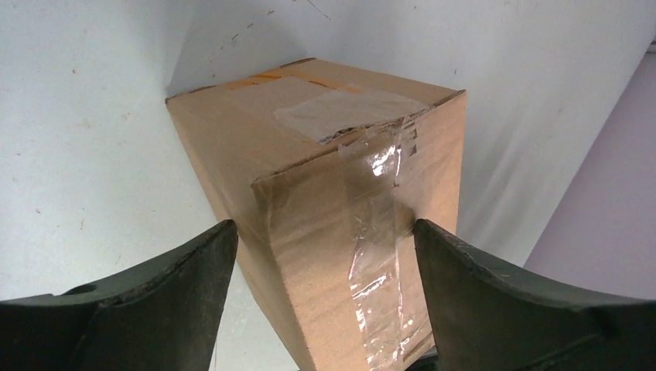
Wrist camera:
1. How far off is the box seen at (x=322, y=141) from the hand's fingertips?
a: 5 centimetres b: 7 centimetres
a
